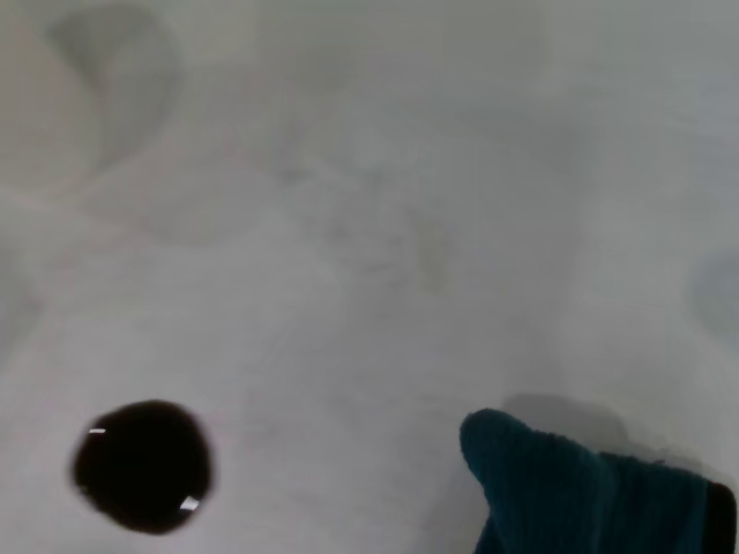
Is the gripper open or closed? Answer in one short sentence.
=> I can't tell, because no gripper jaws are clearly visible.
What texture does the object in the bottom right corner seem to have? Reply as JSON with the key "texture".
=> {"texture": "fuzzy"}
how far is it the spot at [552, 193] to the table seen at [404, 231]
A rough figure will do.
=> 0.05 meters.
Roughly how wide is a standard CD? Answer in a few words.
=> About 12 cm across
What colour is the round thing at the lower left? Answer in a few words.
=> Very dark, almost black
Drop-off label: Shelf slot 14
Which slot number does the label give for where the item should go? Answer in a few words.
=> Slot 14
